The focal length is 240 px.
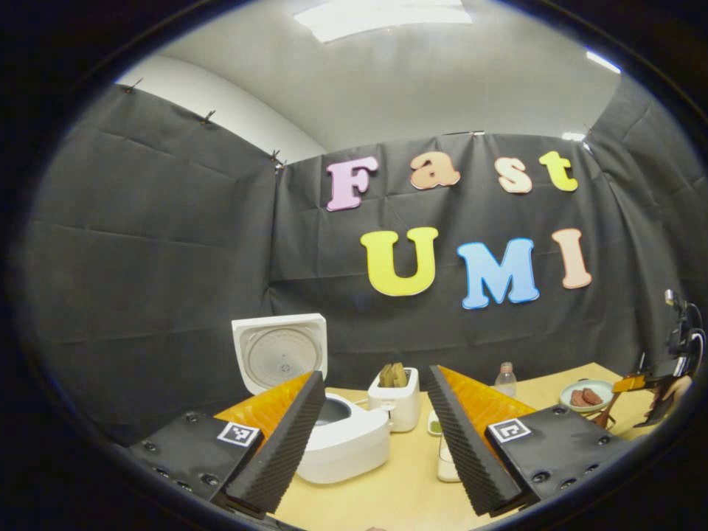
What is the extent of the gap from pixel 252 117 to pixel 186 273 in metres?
2.45

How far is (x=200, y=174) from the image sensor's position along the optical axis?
91.5cm

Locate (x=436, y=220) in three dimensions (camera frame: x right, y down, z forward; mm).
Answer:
(380, -239, 1019)

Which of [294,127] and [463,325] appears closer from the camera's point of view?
[463,325]

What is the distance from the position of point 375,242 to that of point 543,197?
2.960 feet

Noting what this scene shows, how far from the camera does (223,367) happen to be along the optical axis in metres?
0.89

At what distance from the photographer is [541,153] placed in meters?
0.86

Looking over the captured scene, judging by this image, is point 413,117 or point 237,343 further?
point 413,117

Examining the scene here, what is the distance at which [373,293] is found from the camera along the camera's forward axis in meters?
1.05

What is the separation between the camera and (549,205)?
81.4 cm

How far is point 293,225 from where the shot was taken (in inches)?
51.75

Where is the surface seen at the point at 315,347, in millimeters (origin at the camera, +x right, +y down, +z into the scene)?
(-114, 265, 628)

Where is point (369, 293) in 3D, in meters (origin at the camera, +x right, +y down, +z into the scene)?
(0.068, 0.143, 1.063)

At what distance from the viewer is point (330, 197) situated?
1267 mm

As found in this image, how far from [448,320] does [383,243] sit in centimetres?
49.5

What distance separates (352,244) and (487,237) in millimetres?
635

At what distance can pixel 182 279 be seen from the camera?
2.659ft

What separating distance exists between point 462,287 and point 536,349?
48.3 centimetres

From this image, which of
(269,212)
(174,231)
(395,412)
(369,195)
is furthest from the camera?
(269,212)

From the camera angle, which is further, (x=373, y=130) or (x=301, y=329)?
(x=373, y=130)

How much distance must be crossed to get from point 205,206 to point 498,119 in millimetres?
3154

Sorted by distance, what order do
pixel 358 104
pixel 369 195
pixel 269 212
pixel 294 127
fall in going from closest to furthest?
pixel 369 195 < pixel 269 212 < pixel 358 104 < pixel 294 127

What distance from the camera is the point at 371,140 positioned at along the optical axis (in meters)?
3.05
